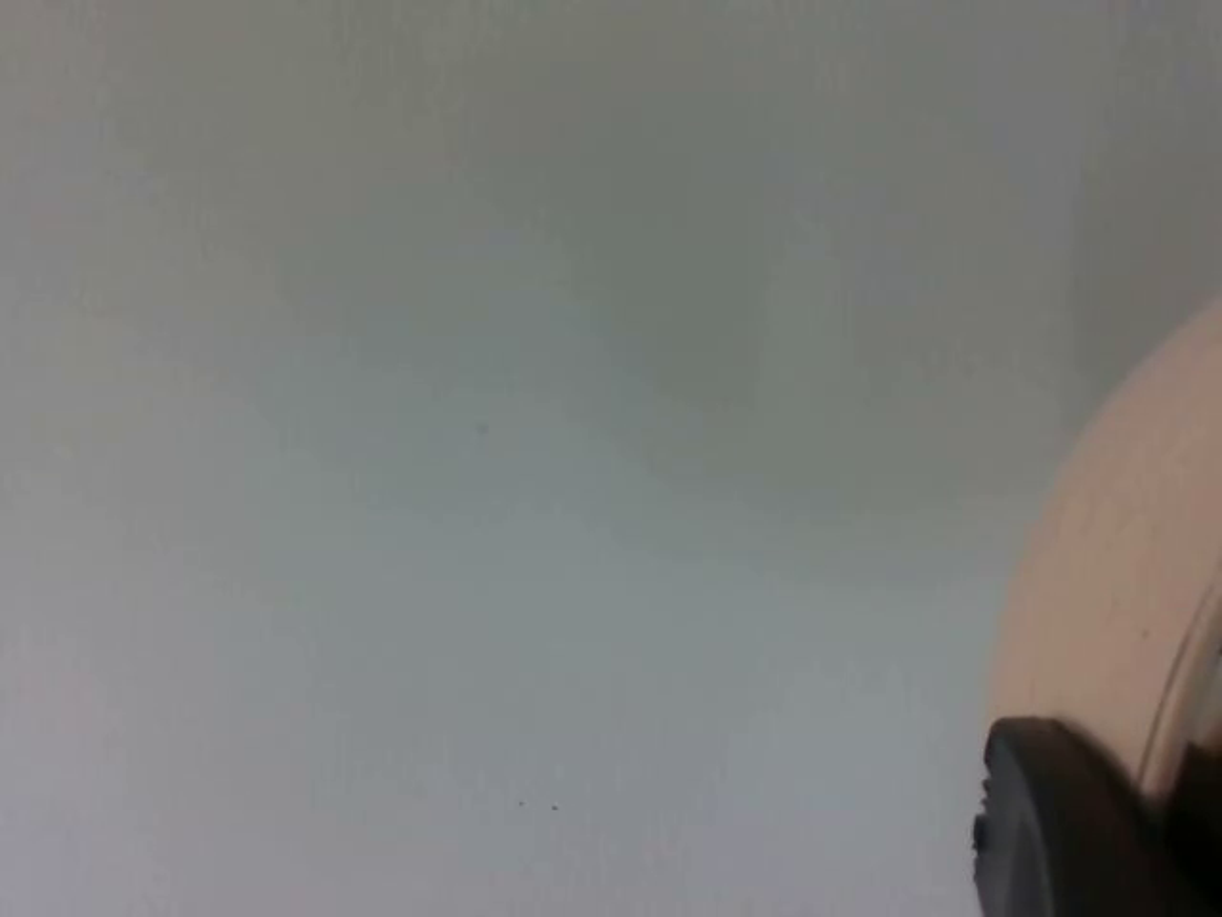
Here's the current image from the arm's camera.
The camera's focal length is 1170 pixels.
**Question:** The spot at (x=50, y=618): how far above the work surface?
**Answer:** 0.0 cm

